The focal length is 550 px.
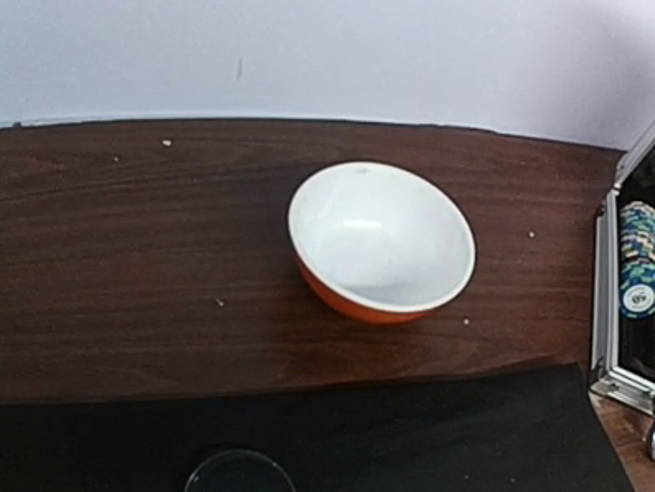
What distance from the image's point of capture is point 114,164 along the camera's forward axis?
1.332 feet

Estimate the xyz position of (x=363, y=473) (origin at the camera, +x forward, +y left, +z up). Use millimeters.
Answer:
(285, -19, -124)

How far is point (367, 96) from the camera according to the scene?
0.495 meters

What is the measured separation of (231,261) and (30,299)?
0.136 m

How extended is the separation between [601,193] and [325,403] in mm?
371

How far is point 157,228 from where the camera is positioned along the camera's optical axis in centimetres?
37.5

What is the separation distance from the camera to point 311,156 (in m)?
0.450

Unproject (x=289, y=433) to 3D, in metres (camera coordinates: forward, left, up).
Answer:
(0.293, 0.022, -0.103)

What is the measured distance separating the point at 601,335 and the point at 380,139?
24.9cm

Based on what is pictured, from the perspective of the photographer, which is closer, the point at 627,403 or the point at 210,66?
the point at 627,403

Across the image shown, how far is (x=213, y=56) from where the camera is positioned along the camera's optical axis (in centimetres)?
43.8

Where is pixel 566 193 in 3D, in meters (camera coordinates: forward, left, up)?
(0.495, -0.226, 0.054)

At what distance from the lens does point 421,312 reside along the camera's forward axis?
30.6cm

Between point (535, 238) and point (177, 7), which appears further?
point (535, 238)

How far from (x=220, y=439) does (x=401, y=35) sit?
0.351 m

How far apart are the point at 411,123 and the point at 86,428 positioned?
0.394m

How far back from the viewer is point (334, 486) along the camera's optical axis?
0.912ft

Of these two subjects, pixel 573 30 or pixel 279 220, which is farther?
pixel 573 30

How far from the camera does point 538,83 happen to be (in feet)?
1.669

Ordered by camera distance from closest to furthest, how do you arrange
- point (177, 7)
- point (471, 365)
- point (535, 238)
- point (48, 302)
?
point (48, 302) → point (471, 365) → point (177, 7) → point (535, 238)

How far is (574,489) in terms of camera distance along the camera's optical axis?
291 millimetres

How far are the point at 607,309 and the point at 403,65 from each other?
0.883ft

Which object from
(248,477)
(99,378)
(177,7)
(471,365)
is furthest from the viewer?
(177,7)
